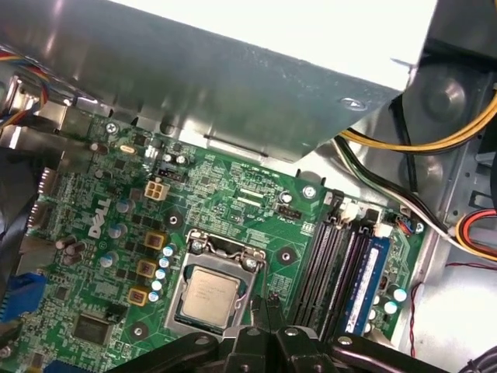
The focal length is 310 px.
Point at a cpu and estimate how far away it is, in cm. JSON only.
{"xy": [211, 294], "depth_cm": 19.2}
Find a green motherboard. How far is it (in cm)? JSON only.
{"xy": [226, 194], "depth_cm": 19.8}
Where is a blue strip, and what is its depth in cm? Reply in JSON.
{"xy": [365, 280], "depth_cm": 17.6}
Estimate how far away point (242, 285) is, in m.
0.19
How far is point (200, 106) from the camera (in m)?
0.12
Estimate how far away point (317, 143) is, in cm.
12.0
